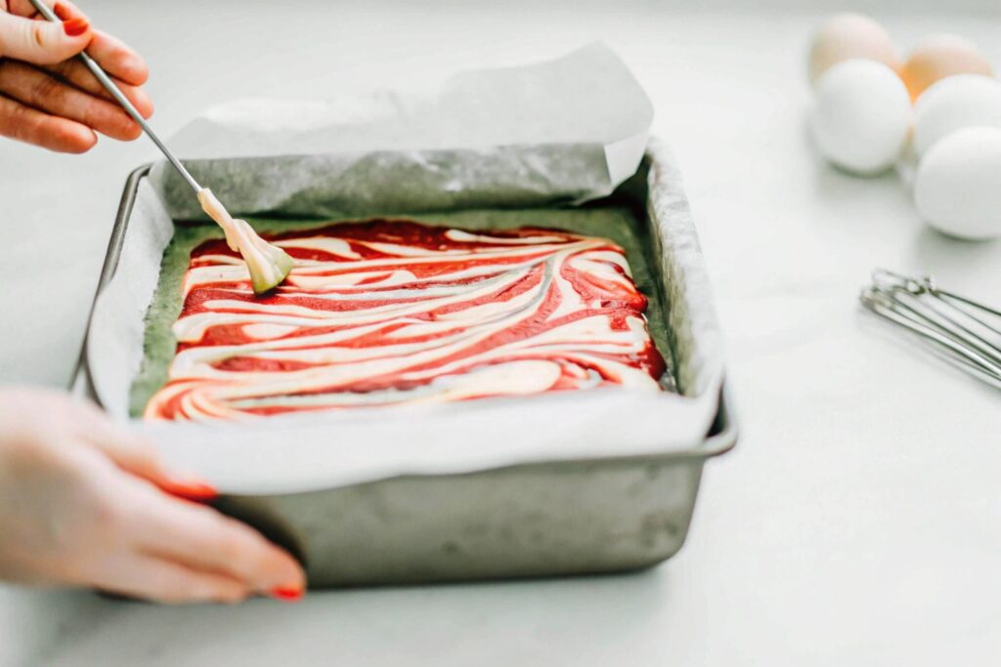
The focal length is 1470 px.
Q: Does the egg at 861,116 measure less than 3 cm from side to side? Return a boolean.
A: false
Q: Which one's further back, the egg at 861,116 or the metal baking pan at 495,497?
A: egg
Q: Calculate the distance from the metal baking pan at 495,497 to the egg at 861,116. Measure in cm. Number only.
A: 32.0
